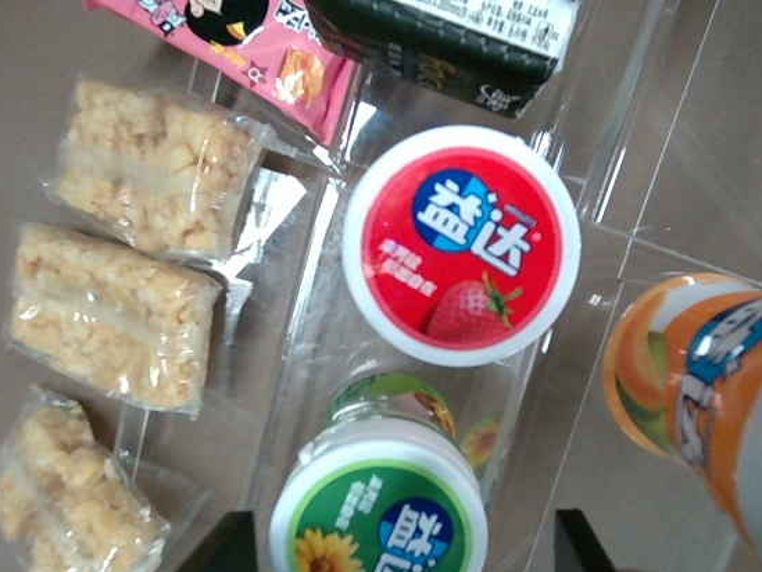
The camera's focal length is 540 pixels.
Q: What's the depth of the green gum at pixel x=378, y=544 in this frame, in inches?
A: 5.2 inches.
